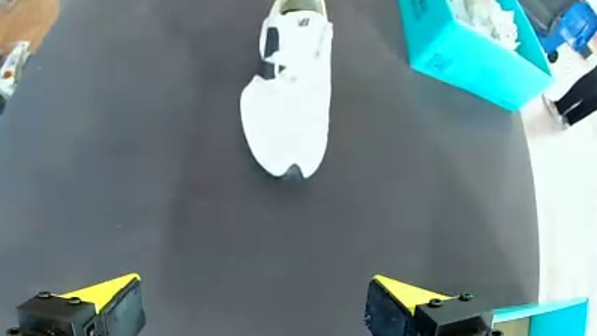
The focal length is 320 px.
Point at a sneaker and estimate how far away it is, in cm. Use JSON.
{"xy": [291, 74], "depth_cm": 35.8}
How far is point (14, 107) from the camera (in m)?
0.377
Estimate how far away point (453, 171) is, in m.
0.441
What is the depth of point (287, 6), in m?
0.396
